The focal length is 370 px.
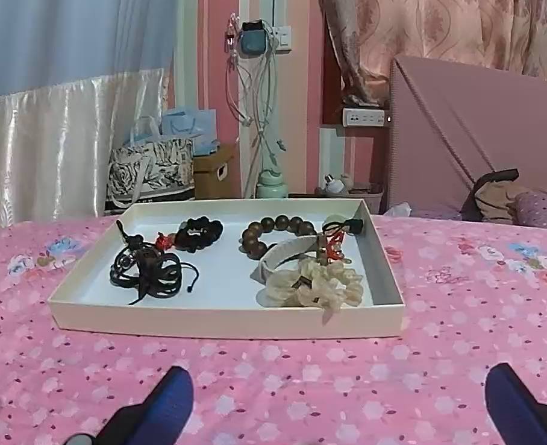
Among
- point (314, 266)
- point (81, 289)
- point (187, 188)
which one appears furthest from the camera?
point (187, 188)

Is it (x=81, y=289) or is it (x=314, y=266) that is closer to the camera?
(x=314, y=266)

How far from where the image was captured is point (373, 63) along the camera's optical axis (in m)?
1.188

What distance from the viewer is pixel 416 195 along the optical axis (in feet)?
3.870

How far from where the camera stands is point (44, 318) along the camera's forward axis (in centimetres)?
33.4

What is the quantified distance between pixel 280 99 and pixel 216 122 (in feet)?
0.803

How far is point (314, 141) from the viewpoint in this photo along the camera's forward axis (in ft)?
4.308

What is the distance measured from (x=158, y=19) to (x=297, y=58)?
0.510m

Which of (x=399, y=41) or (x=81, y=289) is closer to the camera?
(x=81, y=289)

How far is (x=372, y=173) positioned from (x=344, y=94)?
30.9cm

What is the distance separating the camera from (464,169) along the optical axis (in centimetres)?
113.9

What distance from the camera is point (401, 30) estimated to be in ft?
3.605

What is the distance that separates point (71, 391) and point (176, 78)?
123.3 cm

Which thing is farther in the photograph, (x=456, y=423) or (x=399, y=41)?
(x=399, y=41)

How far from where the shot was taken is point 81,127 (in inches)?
29.55

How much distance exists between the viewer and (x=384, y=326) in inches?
11.38

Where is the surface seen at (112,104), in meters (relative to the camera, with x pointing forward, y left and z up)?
(0.791, 0.386, 0.282)

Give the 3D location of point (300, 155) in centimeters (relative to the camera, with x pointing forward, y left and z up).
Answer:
(133.8, -9.3, 24.3)

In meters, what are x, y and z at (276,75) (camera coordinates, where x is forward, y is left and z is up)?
(1.233, 0.005, 0.515)

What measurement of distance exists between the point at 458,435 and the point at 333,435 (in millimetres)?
86

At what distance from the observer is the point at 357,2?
3.498 ft

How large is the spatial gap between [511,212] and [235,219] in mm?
940

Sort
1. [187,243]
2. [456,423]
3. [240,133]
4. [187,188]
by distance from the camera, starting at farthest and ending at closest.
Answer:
[240,133], [187,188], [187,243], [456,423]
